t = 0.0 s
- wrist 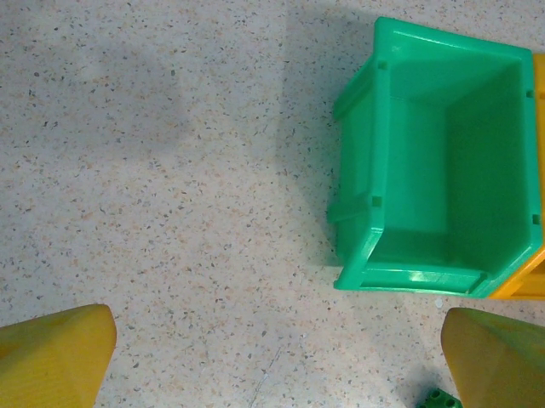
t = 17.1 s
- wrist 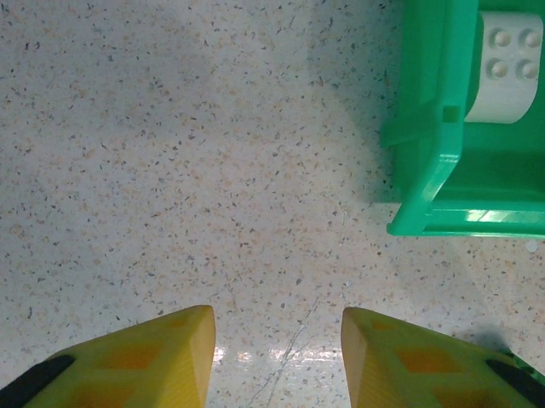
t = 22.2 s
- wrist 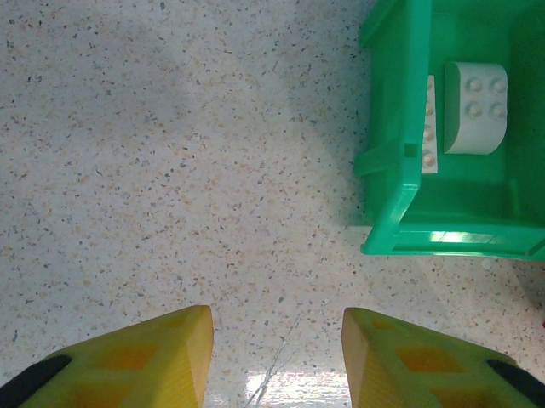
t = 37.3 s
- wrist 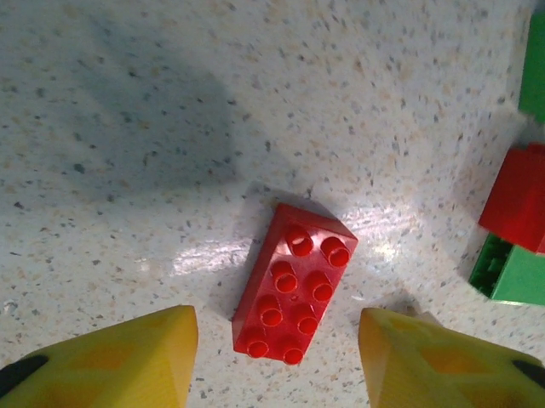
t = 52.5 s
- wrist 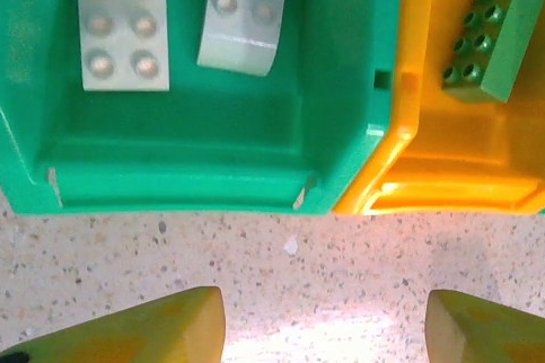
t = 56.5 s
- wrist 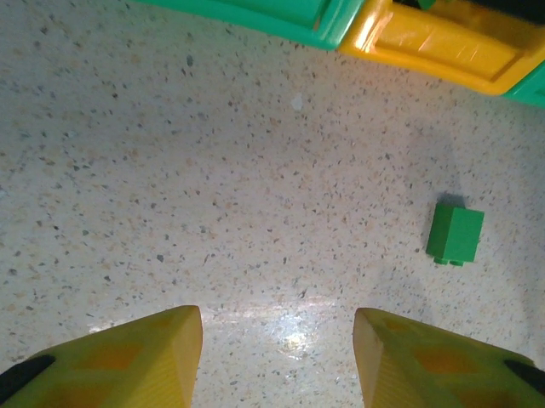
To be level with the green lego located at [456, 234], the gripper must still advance 13 cm.
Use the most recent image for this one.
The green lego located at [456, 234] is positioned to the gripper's right.
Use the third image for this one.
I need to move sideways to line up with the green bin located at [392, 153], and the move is 6 cm to the right.
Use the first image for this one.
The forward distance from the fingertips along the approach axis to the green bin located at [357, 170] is 16 cm.
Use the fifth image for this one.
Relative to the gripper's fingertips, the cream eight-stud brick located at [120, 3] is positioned 8 cm to the left, 5 cm up and 11 cm forward.
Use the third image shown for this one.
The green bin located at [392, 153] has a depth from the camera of 16 cm.
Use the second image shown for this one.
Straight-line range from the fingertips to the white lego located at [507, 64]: 19 cm.
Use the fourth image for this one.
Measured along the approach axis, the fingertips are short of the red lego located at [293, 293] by 4 cm.
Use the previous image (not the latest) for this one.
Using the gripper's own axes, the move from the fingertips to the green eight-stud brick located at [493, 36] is 8 cm to the right, 3 cm up and 15 cm forward.
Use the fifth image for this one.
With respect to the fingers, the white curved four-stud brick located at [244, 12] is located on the left.
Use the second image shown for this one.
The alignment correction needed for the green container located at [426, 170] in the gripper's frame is 6 cm to the right and 2 cm up.
